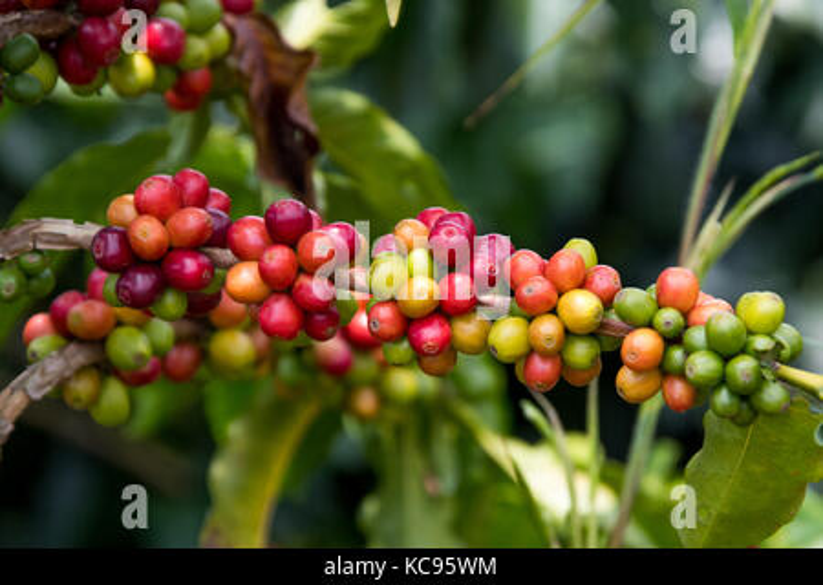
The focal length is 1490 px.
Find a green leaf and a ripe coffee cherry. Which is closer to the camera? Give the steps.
Green leaf: at (255, 467), depth ≈ 58.6 cm
Ripe coffee cherry: at (187, 269), depth ≈ 41.5 cm
Comparison: 41.5 < 58.6
Closer: ripe coffee cherry
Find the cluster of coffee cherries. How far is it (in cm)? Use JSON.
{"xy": [705, 348], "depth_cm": 39.4}
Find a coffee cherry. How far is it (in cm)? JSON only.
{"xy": [112, 404], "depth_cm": 46.3}
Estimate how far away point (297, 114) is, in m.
0.522
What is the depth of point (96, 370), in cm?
46.4
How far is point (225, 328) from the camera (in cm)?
50.6
